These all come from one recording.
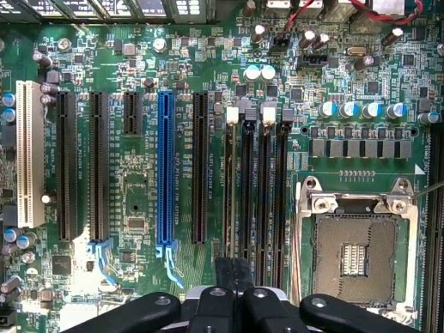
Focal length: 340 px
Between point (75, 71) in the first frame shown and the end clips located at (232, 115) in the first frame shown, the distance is 0.10 m.
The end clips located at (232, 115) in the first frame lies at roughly 0.18 m from the camera.
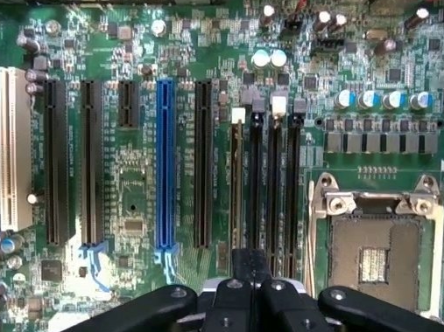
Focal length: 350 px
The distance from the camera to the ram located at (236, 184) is 0.19 m.
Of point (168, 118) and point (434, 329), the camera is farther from point (168, 118).
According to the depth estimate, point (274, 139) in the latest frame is 0.18 m from the camera.
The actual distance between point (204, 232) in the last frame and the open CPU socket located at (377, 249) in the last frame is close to 0.10 m.
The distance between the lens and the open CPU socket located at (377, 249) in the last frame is 0.19 m.
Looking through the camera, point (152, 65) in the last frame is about 0.19 m away.
